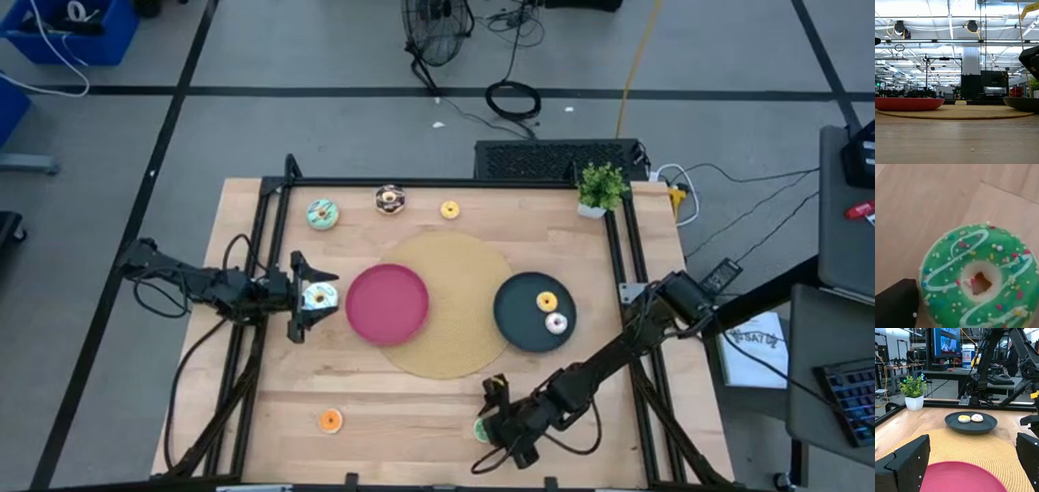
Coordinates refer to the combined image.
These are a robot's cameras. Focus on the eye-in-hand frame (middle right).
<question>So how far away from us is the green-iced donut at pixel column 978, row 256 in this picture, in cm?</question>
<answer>9.2</answer>
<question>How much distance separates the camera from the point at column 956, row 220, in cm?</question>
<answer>11.1</answer>
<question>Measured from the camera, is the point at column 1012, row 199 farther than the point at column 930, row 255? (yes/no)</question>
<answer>Yes.</answer>
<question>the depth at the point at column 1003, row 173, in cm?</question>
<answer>11.8</answer>
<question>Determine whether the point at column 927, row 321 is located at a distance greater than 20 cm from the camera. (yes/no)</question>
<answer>No.</answer>
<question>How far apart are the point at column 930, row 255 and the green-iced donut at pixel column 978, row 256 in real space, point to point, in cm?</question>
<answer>1.8</answer>
